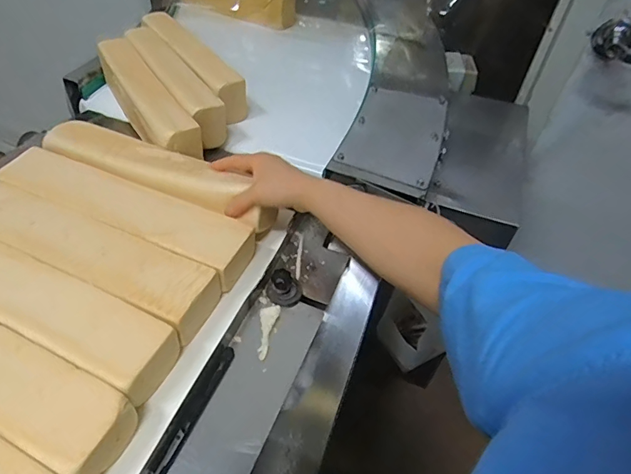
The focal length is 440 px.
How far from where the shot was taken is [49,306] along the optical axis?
0.415m

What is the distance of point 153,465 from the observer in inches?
14.39

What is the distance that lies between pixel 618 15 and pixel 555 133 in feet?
0.698

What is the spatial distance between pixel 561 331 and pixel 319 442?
1.149 ft

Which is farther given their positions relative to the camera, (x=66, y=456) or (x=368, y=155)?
(x=368, y=155)

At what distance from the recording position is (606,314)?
0.241 m

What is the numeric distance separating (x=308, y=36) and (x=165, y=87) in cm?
45.2

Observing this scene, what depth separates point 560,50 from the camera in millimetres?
847

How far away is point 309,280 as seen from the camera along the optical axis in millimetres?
527

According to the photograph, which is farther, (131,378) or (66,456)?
(131,378)

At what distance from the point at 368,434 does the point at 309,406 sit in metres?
0.809

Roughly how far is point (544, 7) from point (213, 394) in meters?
0.850

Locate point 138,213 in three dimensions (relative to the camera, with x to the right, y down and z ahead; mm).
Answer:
(-214, -27, 508)

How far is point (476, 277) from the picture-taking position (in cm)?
35.0

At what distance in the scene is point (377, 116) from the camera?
73.1 centimetres

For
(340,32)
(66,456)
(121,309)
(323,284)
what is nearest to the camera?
(66,456)

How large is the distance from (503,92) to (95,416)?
0.969 meters

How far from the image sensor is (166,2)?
1112mm

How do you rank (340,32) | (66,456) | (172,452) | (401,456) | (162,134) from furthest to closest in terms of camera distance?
(401,456) > (340,32) > (162,134) > (172,452) > (66,456)

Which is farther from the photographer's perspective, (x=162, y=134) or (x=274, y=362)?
(x=162, y=134)

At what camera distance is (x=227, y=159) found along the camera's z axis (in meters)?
0.563

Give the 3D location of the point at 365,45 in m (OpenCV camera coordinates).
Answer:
(0.106, -0.424, 1.004)

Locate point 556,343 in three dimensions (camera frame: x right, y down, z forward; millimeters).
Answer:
(132, 60, 253)
